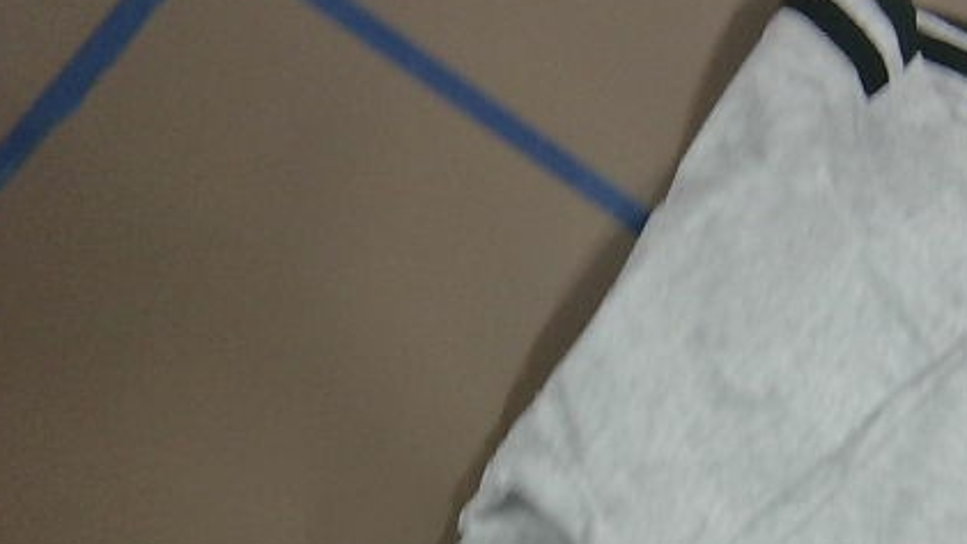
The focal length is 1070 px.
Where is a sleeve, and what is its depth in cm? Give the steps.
Position in the image: (802, 272)
Edge pixels: (643, 235), (891, 394)
Span in the image = sqrt((891 - 643)^2 + (394 - 235)^2) = 295 px
Real span: about 10.3 cm
Depth = focal length * real span / span in the image = 1070 * 10.3 / 295 = 37.4 cm
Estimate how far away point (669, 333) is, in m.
0.348
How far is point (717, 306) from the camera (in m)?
0.355
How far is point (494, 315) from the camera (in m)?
0.339
